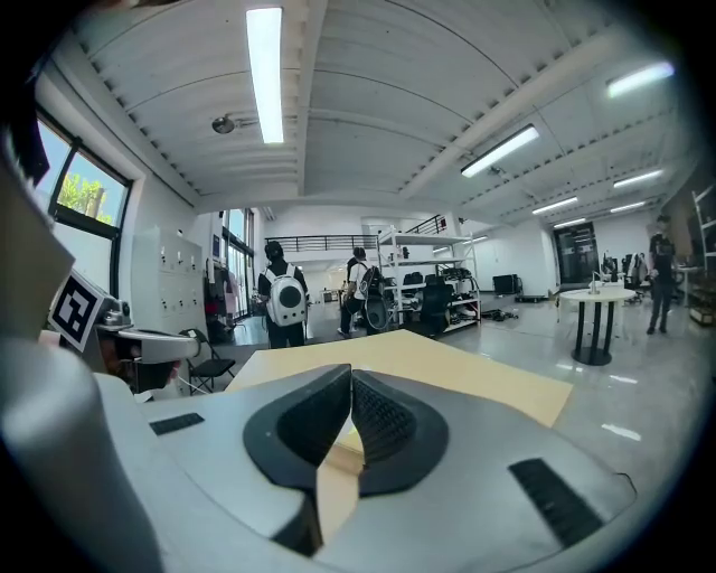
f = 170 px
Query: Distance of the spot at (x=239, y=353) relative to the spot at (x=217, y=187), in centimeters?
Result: 271.0 centimeters
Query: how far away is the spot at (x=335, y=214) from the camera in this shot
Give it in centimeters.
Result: 482.8 centimeters
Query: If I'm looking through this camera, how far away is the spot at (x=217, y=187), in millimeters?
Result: 2052 millimeters
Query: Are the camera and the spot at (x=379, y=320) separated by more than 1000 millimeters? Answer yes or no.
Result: yes
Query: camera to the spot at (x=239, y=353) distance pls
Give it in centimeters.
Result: 229.8 centimeters
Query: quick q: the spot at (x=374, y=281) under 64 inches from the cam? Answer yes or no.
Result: no
